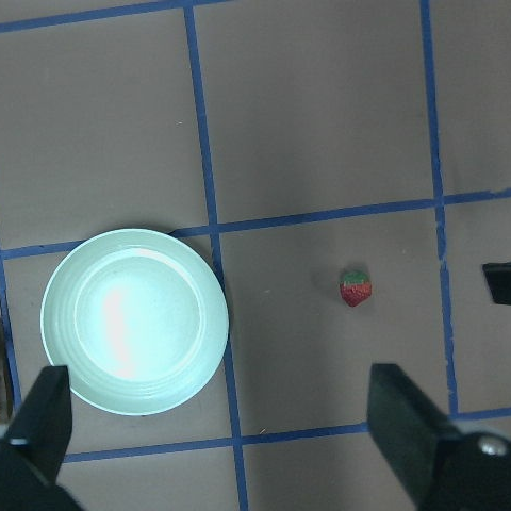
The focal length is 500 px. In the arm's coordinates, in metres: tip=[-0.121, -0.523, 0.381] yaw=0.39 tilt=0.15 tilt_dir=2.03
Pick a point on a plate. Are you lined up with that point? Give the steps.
Plate: pixel (135, 314)
Going straight down, the gripper lands at: (206, 270)
Offset right in the image ≈ -0.076 m
Offset up in the image ≈ -0.048 m
Image right, in the arm's axes = (cos(yaw), sin(yaw)) = (cos(0.39), sin(0.39)) = (0.925, 0.380)
Image up, in the arm's axes = (-sin(yaw), cos(yaw)) = (-0.380, 0.925)
Move = offset right × image right + offset up × image up = -0.076 × (0.925, 0.380) + (-0.048) × (-0.380, 0.925) = (-0.052, -0.073) m
Goal = tip + move = (-0.121, -0.523) + (-0.052, -0.073) = (-0.173, -0.596) m
Length of the move = √((-0.052)² + (-0.073)²) = 0.090 m
Lined up (within 0.02 m)? 0.090 ≥ 0.02, so no
